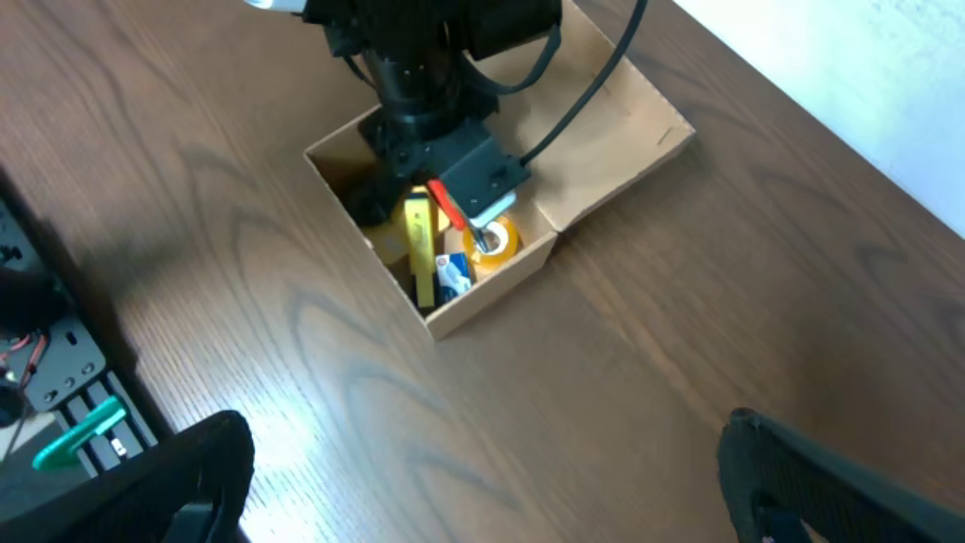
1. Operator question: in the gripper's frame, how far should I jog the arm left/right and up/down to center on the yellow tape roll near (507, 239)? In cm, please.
2.6 cm right, then 9.9 cm down
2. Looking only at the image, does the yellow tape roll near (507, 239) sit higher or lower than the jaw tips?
higher
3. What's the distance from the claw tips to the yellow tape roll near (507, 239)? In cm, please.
approx 38.4 cm
